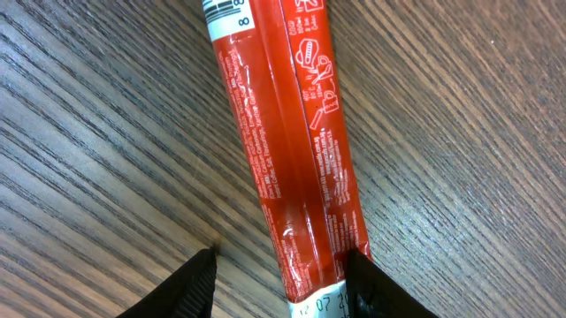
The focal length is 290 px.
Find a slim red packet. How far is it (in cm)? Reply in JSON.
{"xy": [270, 34], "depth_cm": 6.8}
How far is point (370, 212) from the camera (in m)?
0.09
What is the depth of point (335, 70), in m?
0.08
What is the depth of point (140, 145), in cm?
8.7
